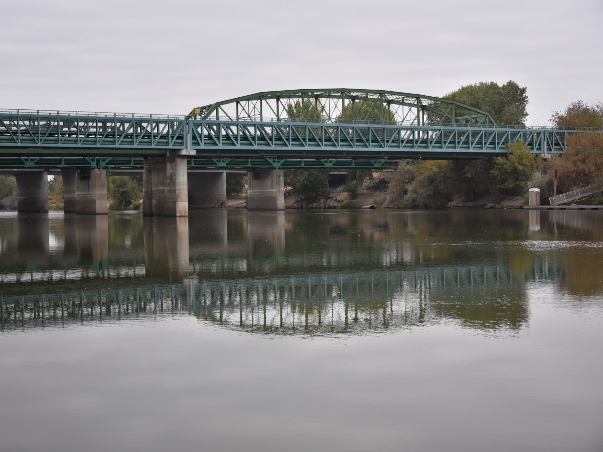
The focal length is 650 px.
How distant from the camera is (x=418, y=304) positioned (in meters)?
13.7

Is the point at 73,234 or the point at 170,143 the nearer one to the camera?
the point at 73,234

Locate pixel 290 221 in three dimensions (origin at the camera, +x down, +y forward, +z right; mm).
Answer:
(-408, 57866, -994)

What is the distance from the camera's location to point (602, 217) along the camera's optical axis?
172 ft

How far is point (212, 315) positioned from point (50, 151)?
2337 inches

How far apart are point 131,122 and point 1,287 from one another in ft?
184

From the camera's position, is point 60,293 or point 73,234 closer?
point 60,293

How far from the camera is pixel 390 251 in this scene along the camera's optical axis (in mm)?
25645

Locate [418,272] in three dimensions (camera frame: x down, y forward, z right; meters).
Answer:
(1.35, 18.92, 3.41)

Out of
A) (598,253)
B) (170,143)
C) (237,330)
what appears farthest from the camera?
(170,143)

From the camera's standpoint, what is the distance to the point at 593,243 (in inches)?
1092

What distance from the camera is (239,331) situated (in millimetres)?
11404

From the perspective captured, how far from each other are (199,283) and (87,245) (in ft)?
52.5

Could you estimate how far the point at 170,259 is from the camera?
23964 millimetres

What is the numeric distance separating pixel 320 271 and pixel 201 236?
1875cm

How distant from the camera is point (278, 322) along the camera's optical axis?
12096 mm

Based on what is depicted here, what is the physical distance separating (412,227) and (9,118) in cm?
4455

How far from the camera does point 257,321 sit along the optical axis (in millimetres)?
12190

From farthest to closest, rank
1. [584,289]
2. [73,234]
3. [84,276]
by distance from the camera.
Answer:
[73,234] → [84,276] → [584,289]

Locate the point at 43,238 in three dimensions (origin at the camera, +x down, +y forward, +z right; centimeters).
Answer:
(72, 3739, -1497)

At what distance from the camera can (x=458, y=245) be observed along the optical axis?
92.2 ft

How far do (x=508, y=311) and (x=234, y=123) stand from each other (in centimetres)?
6704
